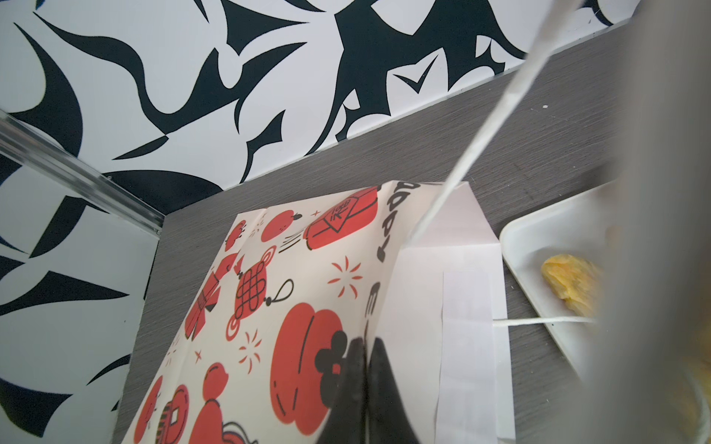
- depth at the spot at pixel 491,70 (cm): 47.3
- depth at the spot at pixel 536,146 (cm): 35.5
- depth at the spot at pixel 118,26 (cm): 31.6
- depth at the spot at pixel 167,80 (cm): 37.1
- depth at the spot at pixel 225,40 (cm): 35.2
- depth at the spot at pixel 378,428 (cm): 6.0
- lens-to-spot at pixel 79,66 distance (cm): 33.5
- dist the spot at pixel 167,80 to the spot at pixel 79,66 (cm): 9.5
